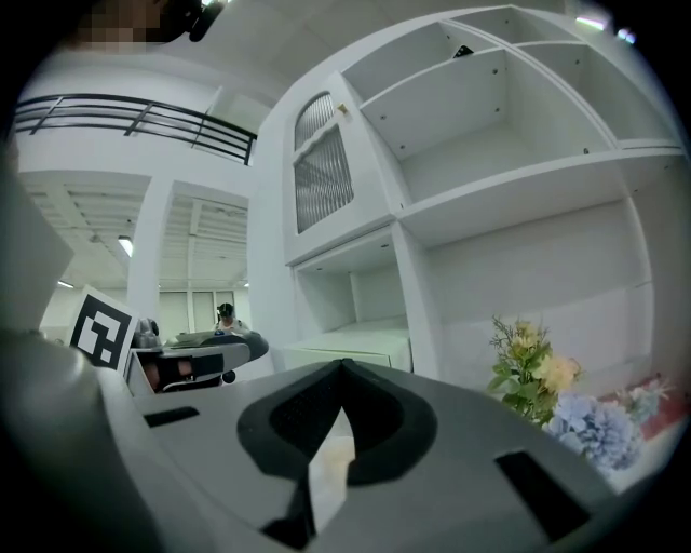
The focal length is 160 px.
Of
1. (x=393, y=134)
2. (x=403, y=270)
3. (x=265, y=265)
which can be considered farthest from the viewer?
(x=265, y=265)

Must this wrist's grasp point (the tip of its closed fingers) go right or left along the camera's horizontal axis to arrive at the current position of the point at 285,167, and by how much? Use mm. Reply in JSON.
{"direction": "left", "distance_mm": 177}

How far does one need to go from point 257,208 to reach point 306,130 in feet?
3.317

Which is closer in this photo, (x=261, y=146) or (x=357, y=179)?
(x=357, y=179)

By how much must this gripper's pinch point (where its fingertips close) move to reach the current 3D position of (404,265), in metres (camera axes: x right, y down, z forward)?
(0.094, -0.073, 0.123)

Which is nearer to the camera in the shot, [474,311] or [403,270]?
[403,270]

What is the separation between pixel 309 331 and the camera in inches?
15.00

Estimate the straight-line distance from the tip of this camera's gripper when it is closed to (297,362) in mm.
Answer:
219

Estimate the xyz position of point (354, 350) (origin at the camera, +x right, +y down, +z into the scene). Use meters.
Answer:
(0.014, 0.098, 0.213)

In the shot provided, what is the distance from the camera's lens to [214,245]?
2.235 metres

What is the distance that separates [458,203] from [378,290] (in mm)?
337

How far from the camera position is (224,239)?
6.994 feet

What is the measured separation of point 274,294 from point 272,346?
13.78 inches

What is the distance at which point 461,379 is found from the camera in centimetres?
34.3

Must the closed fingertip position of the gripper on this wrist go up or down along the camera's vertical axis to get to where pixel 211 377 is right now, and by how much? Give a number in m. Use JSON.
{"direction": "down", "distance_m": 0.037}

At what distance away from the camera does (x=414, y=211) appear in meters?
0.217

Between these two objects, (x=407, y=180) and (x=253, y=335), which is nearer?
(x=407, y=180)

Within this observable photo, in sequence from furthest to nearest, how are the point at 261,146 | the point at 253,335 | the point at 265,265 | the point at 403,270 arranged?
the point at 261,146, the point at 265,265, the point at 253,335, the point at 403,270

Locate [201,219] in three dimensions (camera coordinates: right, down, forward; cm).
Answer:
(-183.9, -75.8, 162.5)

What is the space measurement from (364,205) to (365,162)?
0.086 metres

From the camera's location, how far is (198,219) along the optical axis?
1.524 meters

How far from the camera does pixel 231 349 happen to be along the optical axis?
0.132 metres

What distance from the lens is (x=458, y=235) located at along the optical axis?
33.2 centimetres

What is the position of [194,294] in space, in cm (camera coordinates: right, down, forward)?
(-435.2, 45.0, 374.2)

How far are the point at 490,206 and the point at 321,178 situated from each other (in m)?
0.337

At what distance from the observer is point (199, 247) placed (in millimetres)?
2124

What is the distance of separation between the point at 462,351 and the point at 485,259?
241 millimetres
